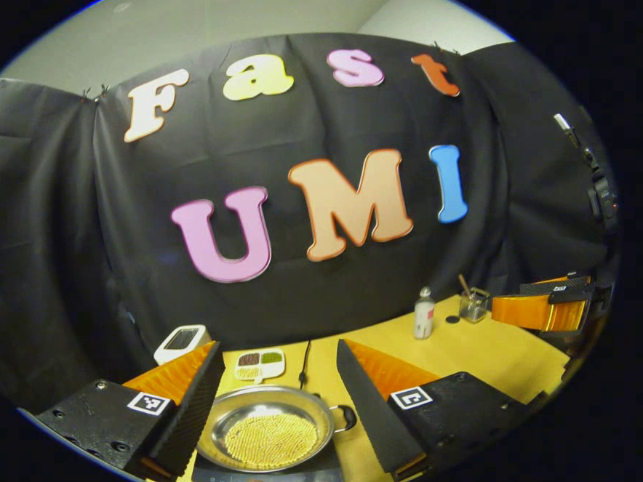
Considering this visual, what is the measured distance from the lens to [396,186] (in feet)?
2.158

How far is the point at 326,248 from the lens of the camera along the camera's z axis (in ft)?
2.207

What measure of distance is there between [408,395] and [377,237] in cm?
63.5

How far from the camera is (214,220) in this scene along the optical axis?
61.8 cm

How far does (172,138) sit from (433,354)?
1073mm

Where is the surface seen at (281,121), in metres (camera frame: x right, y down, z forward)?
(-0.098, -0.394, 0.583)

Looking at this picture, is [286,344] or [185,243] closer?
[185,243]

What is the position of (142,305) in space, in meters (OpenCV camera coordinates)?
(-0.646, 0.281, 0.638)

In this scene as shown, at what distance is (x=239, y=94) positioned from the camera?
551mm

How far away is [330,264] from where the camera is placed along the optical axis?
2.262ft

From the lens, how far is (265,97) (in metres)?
0.561

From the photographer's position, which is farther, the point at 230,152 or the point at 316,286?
the point at 316,286

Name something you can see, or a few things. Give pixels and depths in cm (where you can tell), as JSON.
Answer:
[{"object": "small divided dish", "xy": [260, 363], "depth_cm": 60.7}, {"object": "pot", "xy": [267, 428]}, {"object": "white box-shaped appliance", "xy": [182, 342], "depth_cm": 52.5}, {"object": "small loop handle", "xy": [347, 416]}, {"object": "dark flat induction cooktop", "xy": [318, 478]}, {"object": "stick", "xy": [473, 303]}]

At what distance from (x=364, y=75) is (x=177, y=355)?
1106 mm

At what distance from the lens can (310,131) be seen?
0.600 m

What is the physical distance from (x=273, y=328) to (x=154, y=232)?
1.754 ft

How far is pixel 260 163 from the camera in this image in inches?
23.66

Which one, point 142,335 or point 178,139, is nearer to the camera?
point 178,139
